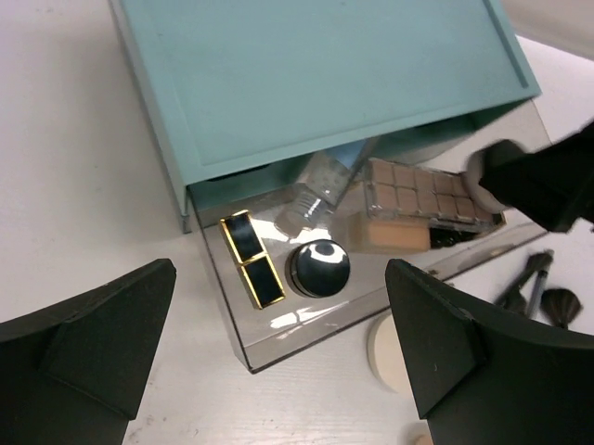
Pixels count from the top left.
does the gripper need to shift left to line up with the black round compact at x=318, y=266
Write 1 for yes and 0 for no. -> 0
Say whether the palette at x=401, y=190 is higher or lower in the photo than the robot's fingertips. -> higher
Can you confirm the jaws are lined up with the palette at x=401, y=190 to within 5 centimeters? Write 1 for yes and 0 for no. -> 0
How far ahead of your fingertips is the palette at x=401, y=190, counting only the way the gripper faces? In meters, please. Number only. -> 0.133
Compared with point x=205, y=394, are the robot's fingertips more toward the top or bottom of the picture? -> top
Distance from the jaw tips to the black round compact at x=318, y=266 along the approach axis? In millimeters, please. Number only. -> 70
